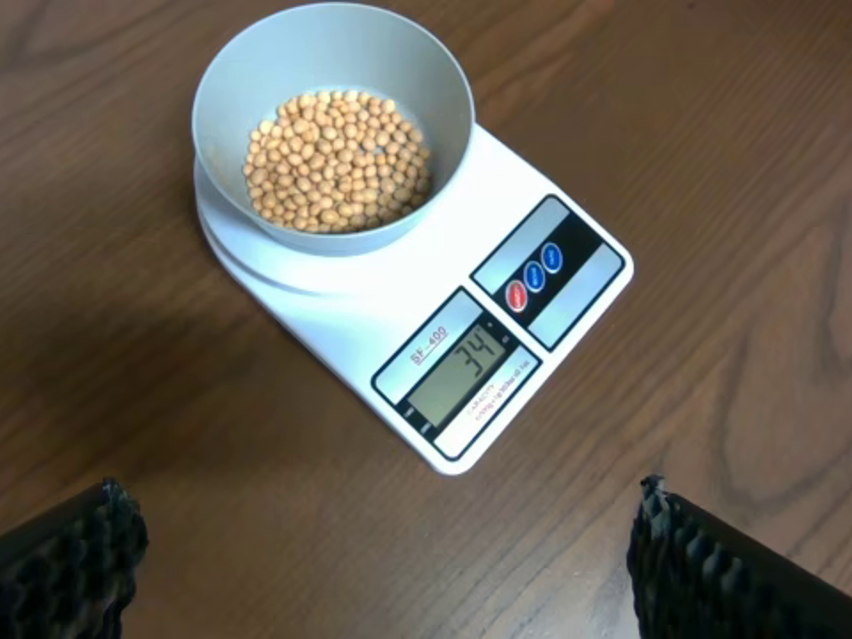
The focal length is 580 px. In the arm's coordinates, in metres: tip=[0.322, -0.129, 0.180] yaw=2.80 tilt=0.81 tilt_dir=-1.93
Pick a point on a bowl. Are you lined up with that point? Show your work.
Bowl: at (329, 45)
Where the gripper would land, going straight down: (381, 531)
Gap right in the image ≈ -0.029 m
Gap up in the image ≈ 0.219 m
Image right, in the arm's axes = (cos(yaw), sin(yaw)) = (cos(2.80), sin(2.80)) = (-0.942, 0.335)
Image up, in the arm's axes = (-sin(yaw), cos(yaw)) = (-0.335, -0.942)
Move = gap right * image right + gap up * image up = -0.029 * (-0.942, 0.335) + 0.219 * (-0.335, -0.942) = (-0.046, -0.216) m
New position = tip + move = (0.322, -0.129) + (-0.046, -0.216) = (0.276, -0.345) m
Length of the move = sqrt((-0.046)^2 + (-0.216)^2) = 0.221 m
Lined up (within 0.02 m)? 0.221 >= 0.02, so no
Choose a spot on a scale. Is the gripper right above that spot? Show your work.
Scale: at (444, 318)
Where the gripper would land, going straight down: (381, 531)
Gap right in the image ≈ 0.029 m
Gap up in the image ≈ 0.098 m
Image right, in the arm's axes = (cos(yaw), sin(yaw)) = (cos(2.80), sin(2.80)) = (-0.942, 0.335)
Image up, in the arm's axes = (-sin(yaw), cos(yaw)) = (-0.335, -0.942)
Move = gap right * image right + gap up * image up = 0.029 * (-0.942, 0.335) + 0.098 * (-0.335, -0.942) = (-0.060, -0.083) m
New position = tip + move = (0.322, -0.129) + (-0.060, -0.083) = (0.262, -0.212) m
Length of the move = sqrt((-0.060)^2 + (-0.083)^2) = 0.102 m
Lined up (within 0.02 m)? 0.102 >= 0.02, so no
